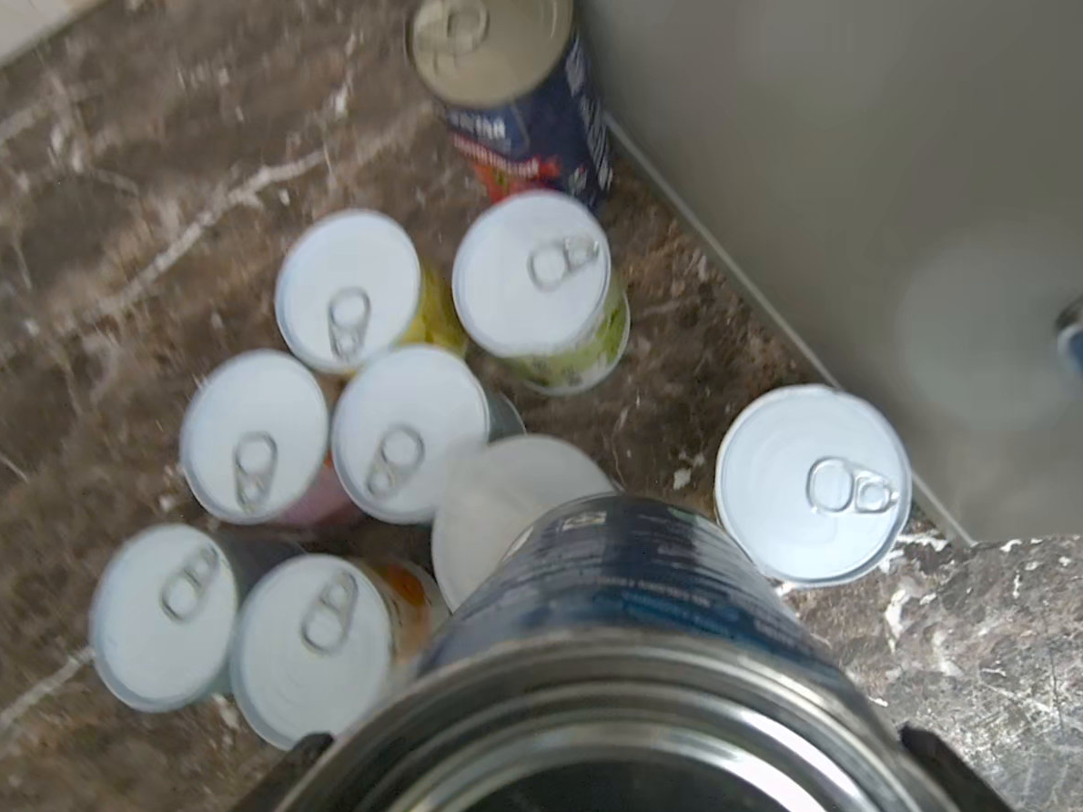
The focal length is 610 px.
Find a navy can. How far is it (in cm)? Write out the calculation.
Pixel: (496, 49)
Edges: (436, 98), (588, 61)
Span in pixels = √((588 - 436)² + (98 - 61)²) = 156 px
Physical span ≈ 6.6 cm
Depth = focal length × physical span / span in pixels = 610 × 6.6 / 156 = 25.8 cm
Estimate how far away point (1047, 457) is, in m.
0.17
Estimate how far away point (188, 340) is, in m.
0.38
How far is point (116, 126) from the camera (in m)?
0.42
